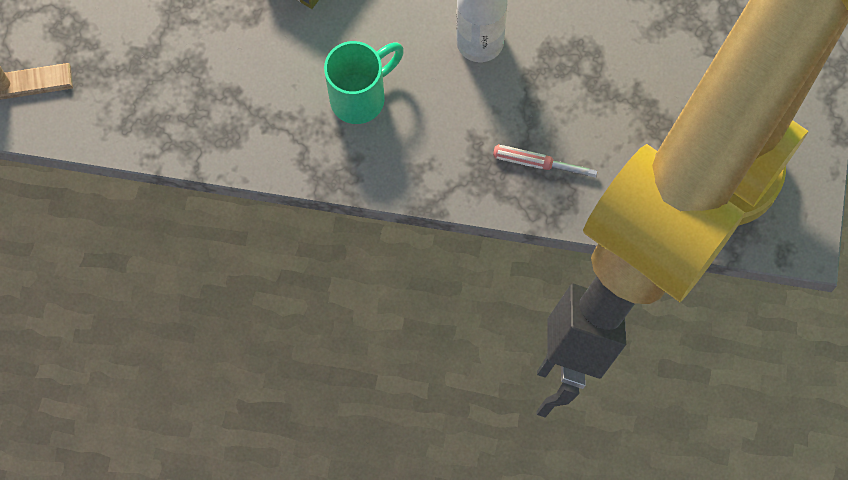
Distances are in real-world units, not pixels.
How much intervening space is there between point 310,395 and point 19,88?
89.6 cm

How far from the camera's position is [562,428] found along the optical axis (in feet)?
8.44

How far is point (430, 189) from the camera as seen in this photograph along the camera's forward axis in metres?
1.83

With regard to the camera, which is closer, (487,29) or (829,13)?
(829,13)

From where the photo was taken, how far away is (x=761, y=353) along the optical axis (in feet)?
8.55

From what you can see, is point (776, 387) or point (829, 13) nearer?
point (829, 13)

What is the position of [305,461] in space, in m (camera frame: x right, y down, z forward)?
(-0.192, 0.358, 2.560)

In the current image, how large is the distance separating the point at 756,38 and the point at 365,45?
0.57m

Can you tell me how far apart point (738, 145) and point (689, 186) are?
0.184 feet

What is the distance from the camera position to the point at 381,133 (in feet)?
6.08

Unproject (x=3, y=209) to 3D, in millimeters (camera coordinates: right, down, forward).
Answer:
(-717, -52, 2698)

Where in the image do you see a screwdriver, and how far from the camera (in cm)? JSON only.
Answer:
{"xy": [538, 160], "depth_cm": 182.4}

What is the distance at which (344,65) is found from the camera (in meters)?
1.84

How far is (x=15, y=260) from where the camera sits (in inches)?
105.11

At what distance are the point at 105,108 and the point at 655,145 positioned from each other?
2.127 feet

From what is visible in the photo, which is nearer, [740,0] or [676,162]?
[676,162]

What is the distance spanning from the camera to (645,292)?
1.46 meters

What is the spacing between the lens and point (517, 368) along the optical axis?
260.2cm
